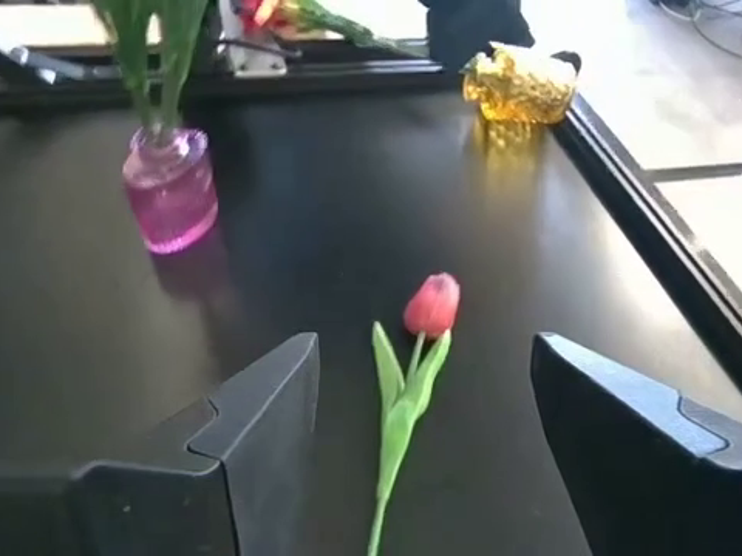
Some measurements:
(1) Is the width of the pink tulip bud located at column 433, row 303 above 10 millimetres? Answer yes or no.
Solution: yes
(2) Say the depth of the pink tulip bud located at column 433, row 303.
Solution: 339 millimetres
